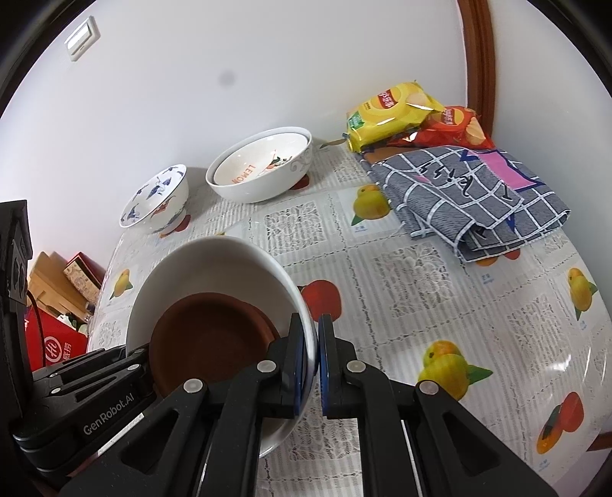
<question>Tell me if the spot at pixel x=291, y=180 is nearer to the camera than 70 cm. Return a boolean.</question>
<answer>True</answer>
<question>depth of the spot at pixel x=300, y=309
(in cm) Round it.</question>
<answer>Approximately 10 cm.</answer>
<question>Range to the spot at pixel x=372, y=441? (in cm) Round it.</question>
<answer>Approximately 5 cm.</answer>
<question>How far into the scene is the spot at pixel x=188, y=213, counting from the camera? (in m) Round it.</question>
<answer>Approximately 0.44 m.</answer>
